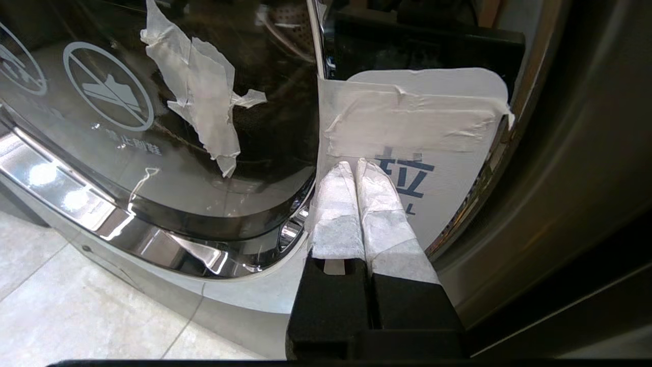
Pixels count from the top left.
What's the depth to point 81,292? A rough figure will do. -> about 64 centimeters
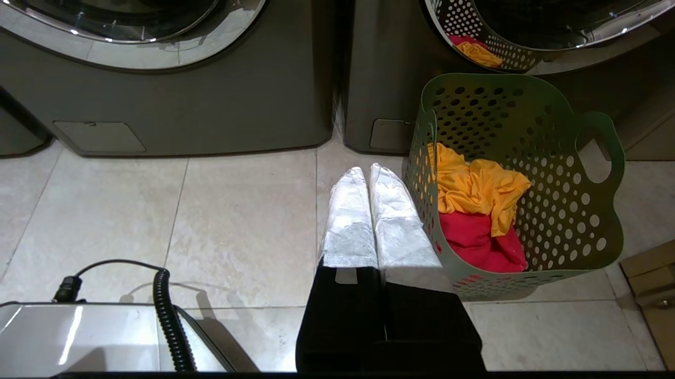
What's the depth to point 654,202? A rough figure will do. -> about 90 centimeters
